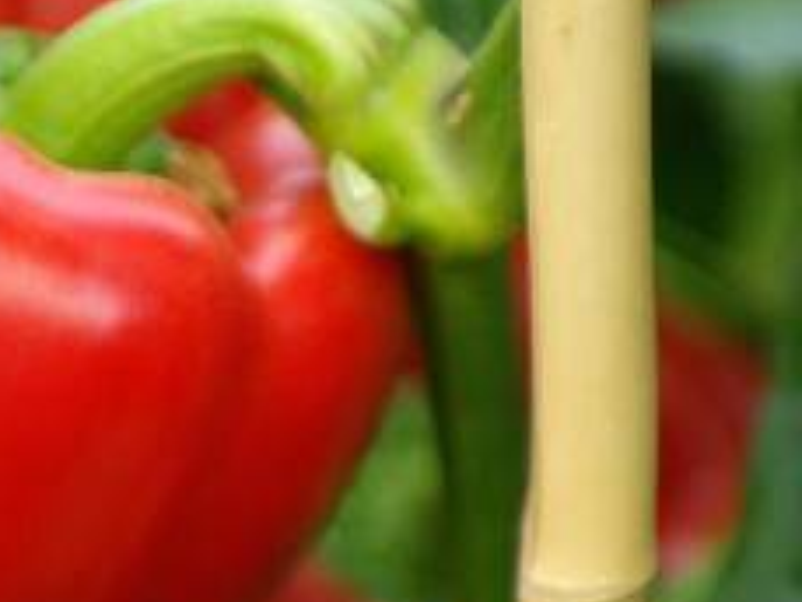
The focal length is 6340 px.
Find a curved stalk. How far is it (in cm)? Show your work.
Pixel: (302, 61)
Opposite edges: (57, 40), (502, 208)
Size in pixels = √((502 − 57)² + (208 − 40)²) = 476 px
True size ≈ 4.4 cm
Depth = focal length × true size ÷ size in pixels = 6340 × 4.4 ÷ 476 = 58.6 cm
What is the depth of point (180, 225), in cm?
58.0
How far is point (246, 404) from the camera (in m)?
0.59
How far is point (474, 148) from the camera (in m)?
0.58
